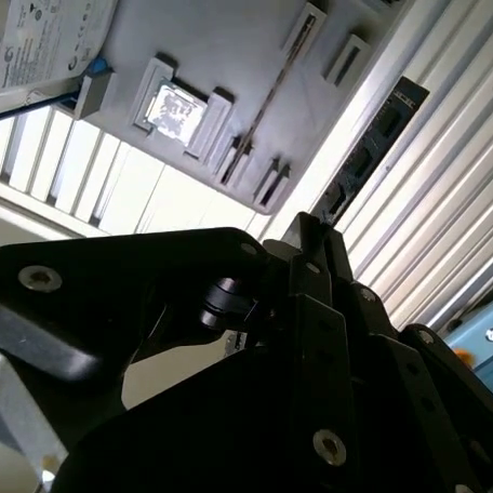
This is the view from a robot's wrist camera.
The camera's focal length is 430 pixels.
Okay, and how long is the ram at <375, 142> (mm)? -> 54
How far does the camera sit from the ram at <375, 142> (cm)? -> 14.4
